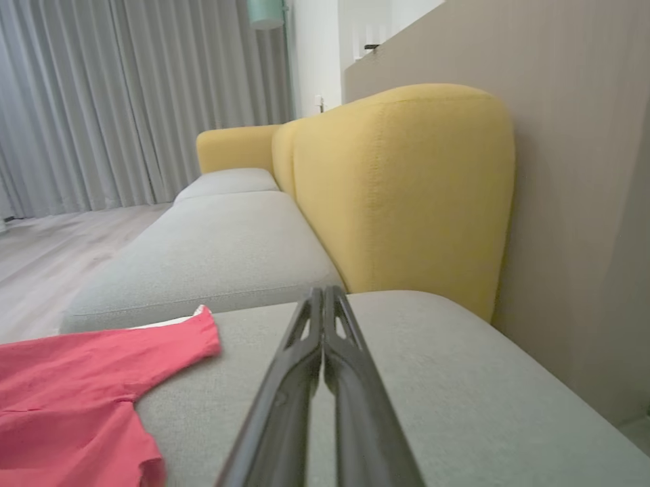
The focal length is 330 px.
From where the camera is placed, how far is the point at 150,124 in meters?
3.35

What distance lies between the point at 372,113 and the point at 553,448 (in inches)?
21.17

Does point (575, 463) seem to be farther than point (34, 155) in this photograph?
No

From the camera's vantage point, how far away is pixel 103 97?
320.3 cm

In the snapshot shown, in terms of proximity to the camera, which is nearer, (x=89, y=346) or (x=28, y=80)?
(x=89, y=346)

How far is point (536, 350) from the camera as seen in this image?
0.65 metres

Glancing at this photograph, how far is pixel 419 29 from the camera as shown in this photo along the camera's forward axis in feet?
3.24

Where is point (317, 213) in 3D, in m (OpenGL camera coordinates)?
(-0.023, 0.090, -1.029)

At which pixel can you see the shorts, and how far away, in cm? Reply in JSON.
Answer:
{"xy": [42, 386], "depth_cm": 30.2}

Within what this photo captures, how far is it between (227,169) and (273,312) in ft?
8.17

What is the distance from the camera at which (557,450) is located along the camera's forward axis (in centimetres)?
24.7

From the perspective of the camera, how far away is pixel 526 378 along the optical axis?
329 mm

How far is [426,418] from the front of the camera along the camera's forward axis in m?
0.28

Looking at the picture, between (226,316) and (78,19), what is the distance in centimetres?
389.4

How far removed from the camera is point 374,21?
1.72 metres

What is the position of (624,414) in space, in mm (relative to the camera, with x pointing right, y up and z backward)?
(620, -351, -645)

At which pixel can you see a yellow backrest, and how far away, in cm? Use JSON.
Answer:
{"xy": [401, 189], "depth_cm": 59.0}

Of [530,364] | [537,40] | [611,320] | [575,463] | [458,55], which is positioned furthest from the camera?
[458,55]

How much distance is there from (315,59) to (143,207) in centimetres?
222.8
